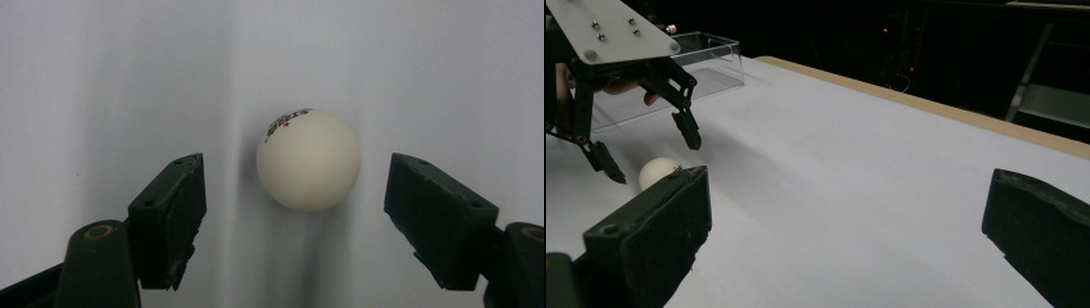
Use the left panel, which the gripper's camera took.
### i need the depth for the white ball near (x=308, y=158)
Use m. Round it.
about 0.09 metres

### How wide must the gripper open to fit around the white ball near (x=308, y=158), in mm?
about 37 millimetres

